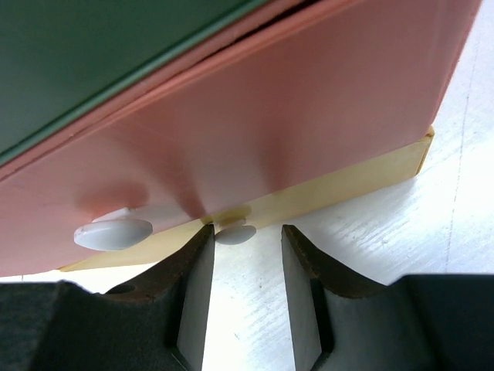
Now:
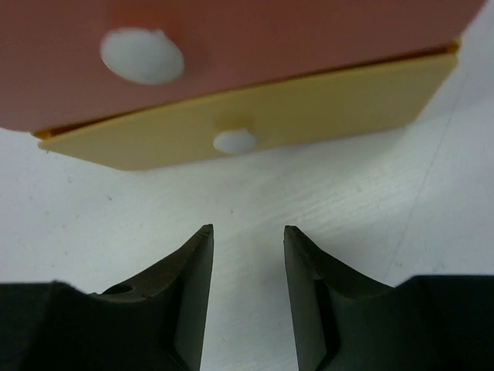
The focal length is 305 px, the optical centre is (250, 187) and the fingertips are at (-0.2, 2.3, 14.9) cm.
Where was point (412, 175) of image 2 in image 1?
[438, 209]
